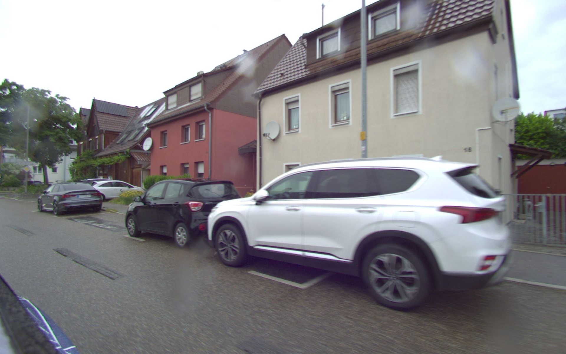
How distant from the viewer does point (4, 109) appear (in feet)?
83.6

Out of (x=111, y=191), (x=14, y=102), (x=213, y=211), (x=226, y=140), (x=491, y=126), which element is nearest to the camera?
(x=213, y=211)

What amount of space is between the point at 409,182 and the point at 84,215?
14243mm

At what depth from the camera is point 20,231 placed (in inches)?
365

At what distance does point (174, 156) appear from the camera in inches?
760

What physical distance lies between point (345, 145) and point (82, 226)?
31.4 feet

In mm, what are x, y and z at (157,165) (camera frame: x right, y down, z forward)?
(-8674, -714, 21111)

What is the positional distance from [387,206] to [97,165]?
102 ft

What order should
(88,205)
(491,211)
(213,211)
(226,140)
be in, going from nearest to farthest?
(491,211) < (213,211) < (88,205) < (226,140)

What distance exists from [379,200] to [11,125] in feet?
117

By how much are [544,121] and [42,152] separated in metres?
40.9

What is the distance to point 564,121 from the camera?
17.8m

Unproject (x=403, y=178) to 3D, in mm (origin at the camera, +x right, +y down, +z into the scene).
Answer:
(1428, 33, 3356)

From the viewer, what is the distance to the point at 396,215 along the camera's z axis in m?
3.21

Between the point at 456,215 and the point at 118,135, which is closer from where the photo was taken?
the point at 456,215

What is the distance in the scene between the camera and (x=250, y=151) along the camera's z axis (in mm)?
16820

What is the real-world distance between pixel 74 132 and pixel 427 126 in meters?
32.7

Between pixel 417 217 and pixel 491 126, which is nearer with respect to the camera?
pixel 417 217

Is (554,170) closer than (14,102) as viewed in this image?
Yes

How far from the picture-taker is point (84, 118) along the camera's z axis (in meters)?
35.0

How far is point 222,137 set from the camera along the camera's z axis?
16868 mm

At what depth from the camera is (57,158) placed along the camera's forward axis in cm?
2922

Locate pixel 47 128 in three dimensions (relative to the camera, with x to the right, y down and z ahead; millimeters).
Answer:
(-22726, -4544, 28851)
